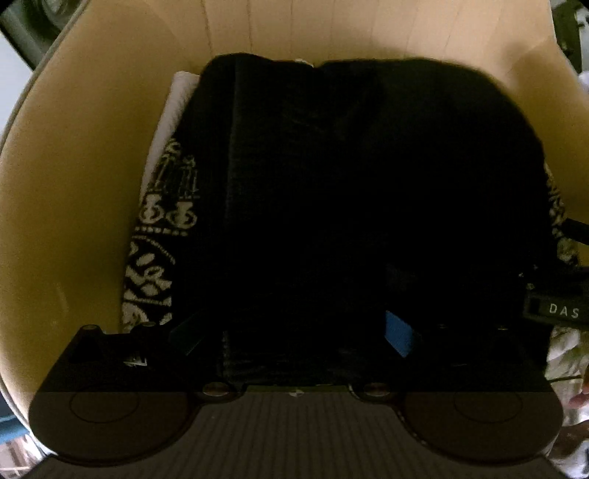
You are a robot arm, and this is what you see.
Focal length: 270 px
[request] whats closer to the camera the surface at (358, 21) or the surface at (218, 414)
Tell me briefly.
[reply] The surface at (218, 414) is in front.
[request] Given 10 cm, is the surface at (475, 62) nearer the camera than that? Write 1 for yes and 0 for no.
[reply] 0
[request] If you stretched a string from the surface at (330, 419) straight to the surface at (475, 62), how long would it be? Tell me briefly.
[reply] Approximately 36.6 cm.
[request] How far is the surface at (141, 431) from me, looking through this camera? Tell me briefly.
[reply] 4.2 cm, roughly.
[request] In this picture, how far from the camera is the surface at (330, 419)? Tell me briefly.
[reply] The depth is 5.0 cm.
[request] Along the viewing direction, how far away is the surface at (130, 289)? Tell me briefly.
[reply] Looks like 14.8 cm.
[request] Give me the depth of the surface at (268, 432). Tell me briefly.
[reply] Its depth is about 4.6 cm.
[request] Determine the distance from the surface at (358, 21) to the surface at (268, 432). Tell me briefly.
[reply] Around 31.4 cm.
